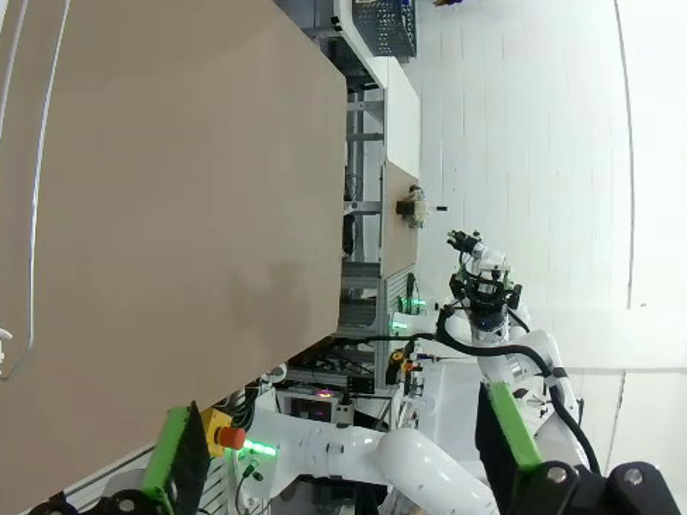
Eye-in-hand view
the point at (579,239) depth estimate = 411 cm
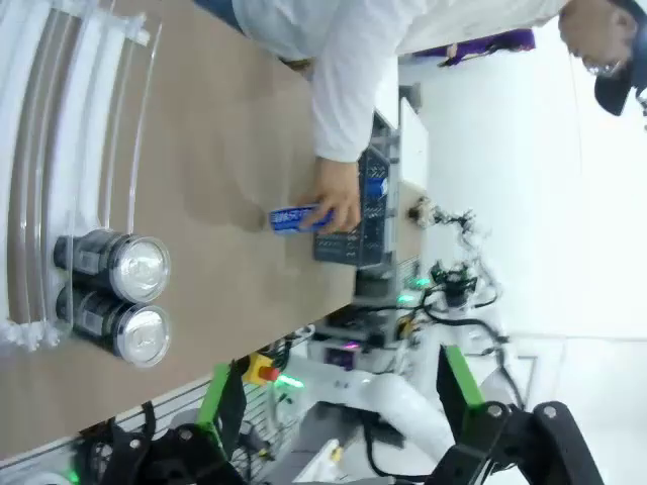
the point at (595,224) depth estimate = 356 cm
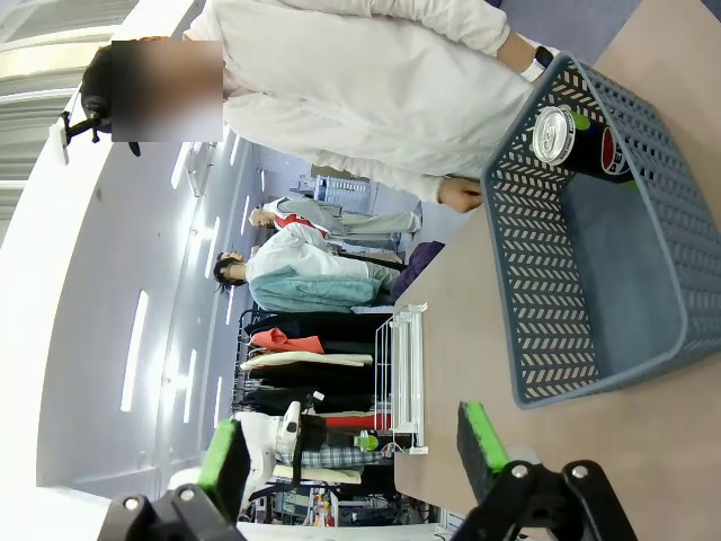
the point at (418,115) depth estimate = 67 cm
